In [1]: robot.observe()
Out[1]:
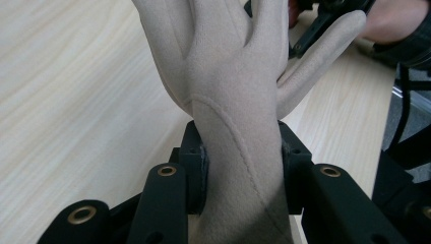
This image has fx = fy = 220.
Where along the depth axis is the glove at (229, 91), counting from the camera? 8.1 cm
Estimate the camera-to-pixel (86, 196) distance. 18.9 cm
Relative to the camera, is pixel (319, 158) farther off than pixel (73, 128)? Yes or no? yes
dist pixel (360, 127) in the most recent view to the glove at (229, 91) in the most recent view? 26.5 cm
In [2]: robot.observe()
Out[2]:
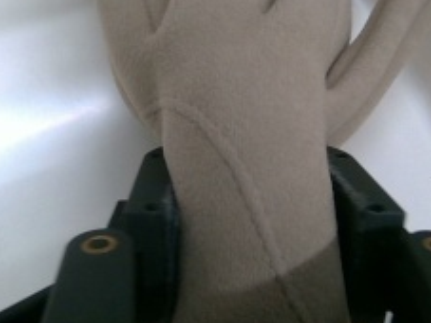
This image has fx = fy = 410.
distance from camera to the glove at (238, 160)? 8.0 cm
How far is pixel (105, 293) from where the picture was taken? 6.1 cm
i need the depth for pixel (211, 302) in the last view 7.7 cm
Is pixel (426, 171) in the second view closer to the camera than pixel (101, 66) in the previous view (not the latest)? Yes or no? yes
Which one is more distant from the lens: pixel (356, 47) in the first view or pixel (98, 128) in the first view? pixel (356, 47) in the first view
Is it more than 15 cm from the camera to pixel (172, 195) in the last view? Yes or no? no
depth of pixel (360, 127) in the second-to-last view 27.7 cm
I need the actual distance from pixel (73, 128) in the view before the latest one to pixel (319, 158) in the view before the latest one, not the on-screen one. 25.7 cm
